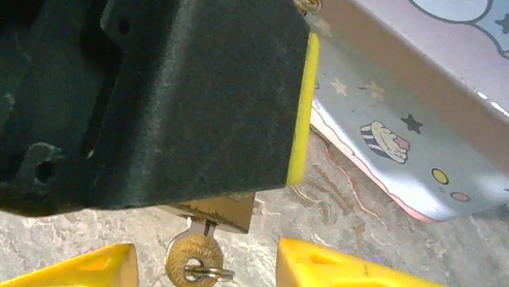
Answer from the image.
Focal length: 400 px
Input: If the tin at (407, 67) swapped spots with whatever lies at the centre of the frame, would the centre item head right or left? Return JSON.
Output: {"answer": "right"}
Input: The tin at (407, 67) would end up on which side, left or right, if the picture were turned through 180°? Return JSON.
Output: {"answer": "left"}
